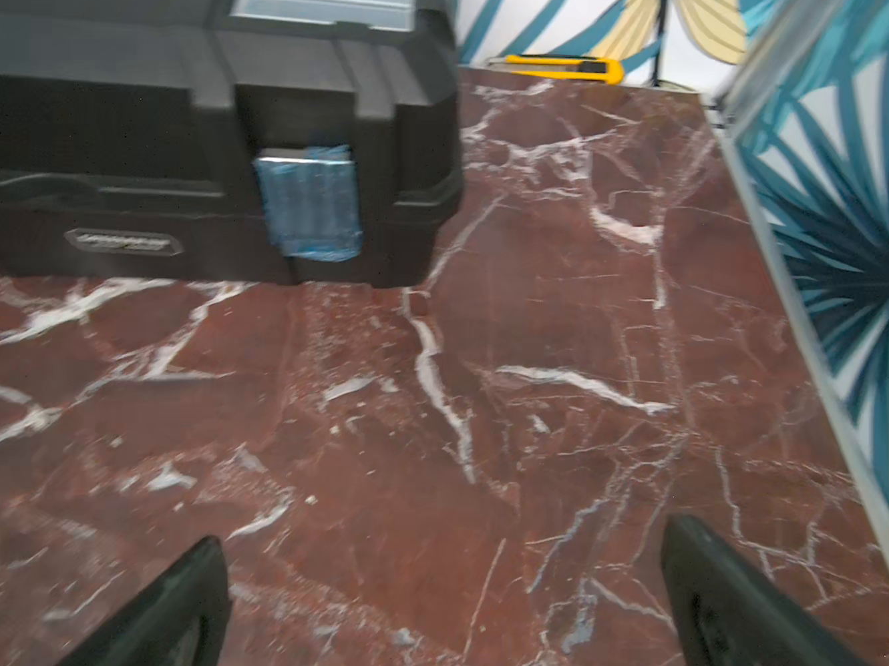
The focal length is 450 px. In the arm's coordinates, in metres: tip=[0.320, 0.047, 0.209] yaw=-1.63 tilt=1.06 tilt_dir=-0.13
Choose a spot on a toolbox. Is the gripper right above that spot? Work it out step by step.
Toolbox: at (126, 82)
Spot straight below the gripper: (410, 582)
Offset right in the image: about -0.139 m
Offset up in the image: about 0.164 m
Image right, in the arm's axes = (cos(yaw), sin(yaw)) = (cos(-1.63), sin(-1.63)) = (-0.059, -0.998)
Image up, in the arm's axes = (-sin(yaw), cos(yaw)) = (0.998, -0.059)
Move = offset right * image right + offset up * image up = -0.139 * (-0.059, -0.998) + 0.164 * (0.998, -0.059) = (0.172, 0.129) m
Target = tip + move = (0.320, 0.047) + (0.172, 0.129) = (0.492, 0.176) m
Distance to move = sqrt(0.172^2 + 0.129^2) = 0.215 m
Lined up (within 0.02 m)? 0.215 >= 0.02, so no
